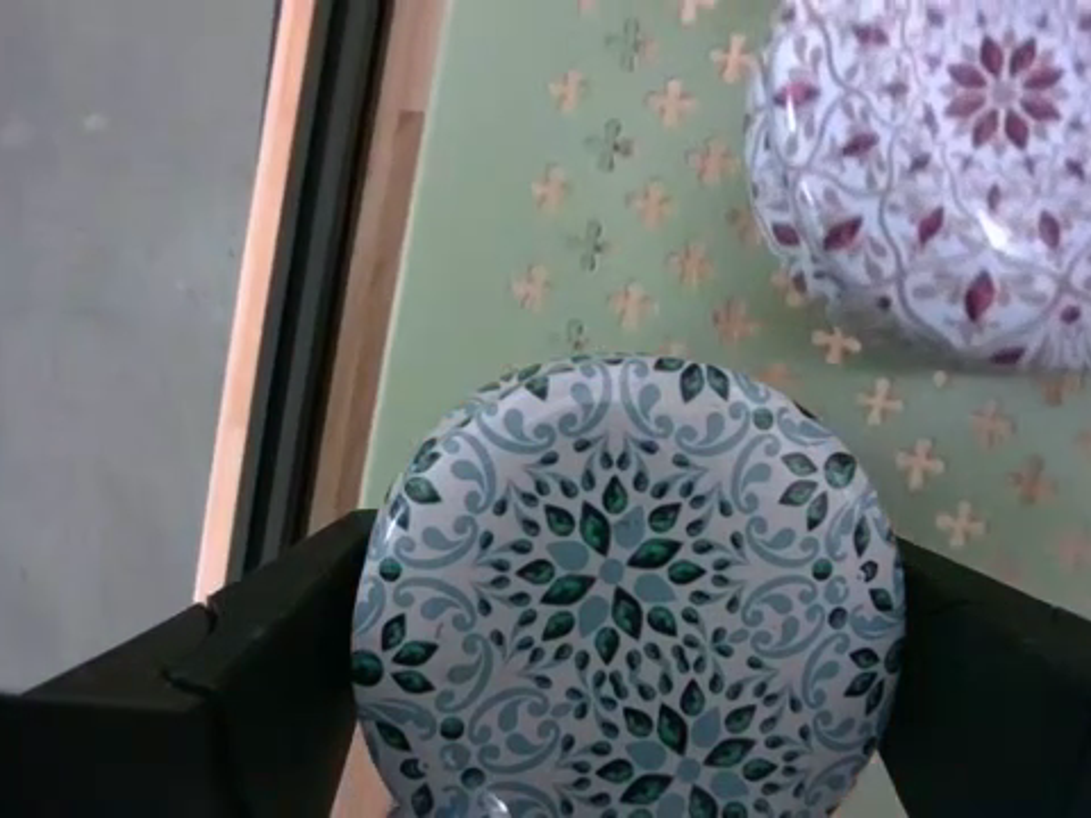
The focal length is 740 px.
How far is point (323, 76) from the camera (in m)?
0.241
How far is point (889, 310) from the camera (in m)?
0.084
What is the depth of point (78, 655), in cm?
124.8
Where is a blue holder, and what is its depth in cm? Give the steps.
Position in the image: (628, 603)
Edge pixels: (357, 587), (903, 587)
Size in pixels = 903 − 357 = 546 px
Actual size ≈ 6.1 cm
Distance from the camera = focal length × actual size / size in pixels = 740 × 6.1 / 546 = 8.3 cm
